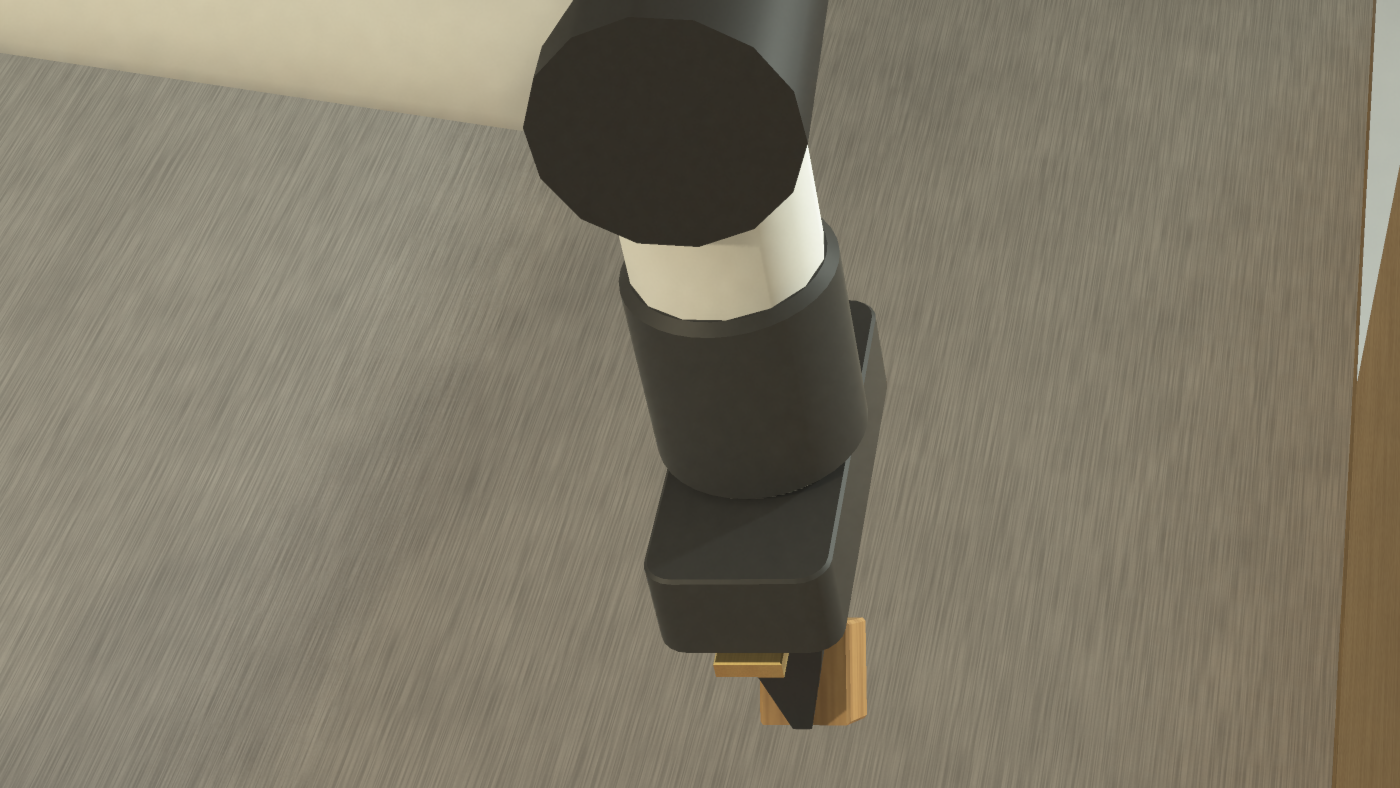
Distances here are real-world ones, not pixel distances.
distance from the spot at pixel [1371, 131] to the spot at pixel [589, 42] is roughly 206 centimeters
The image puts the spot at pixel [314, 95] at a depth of 74 centimeters.
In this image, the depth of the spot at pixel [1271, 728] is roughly 117 centimeters.
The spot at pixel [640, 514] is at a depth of 127 centimeters.
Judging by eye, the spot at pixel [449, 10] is 71 centimeters from the camera.
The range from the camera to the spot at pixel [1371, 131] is 264 centimeters.
